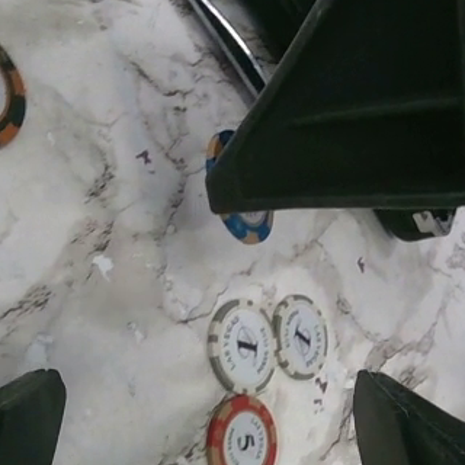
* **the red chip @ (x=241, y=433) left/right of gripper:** right
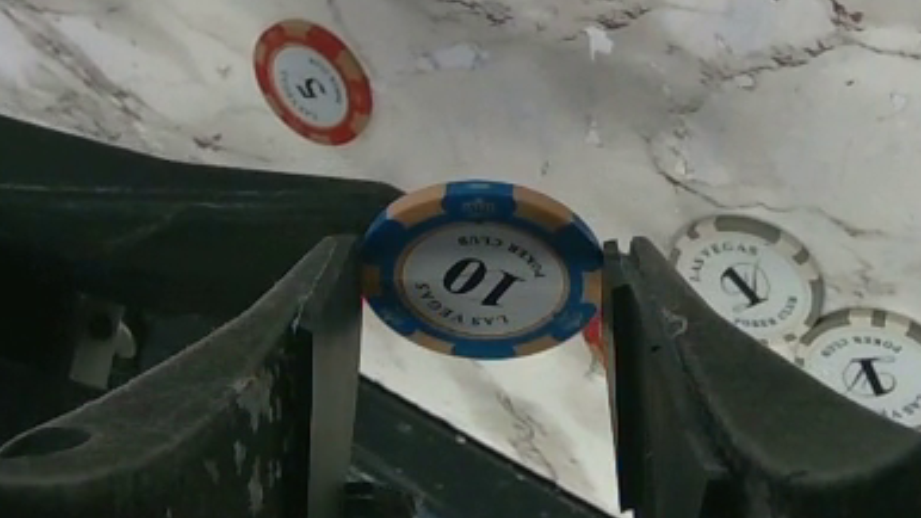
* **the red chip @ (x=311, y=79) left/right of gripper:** left
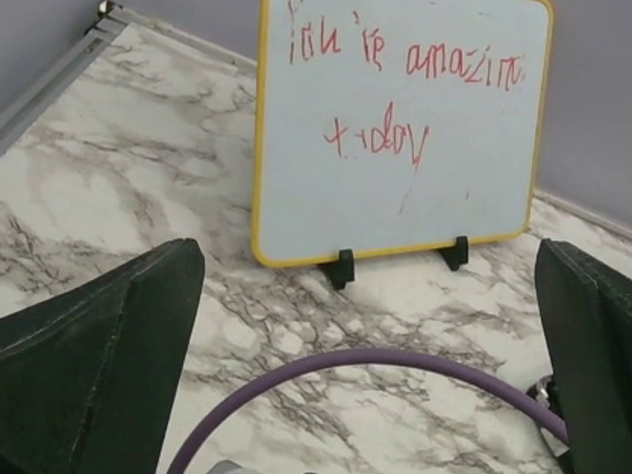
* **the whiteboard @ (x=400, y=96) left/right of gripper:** right
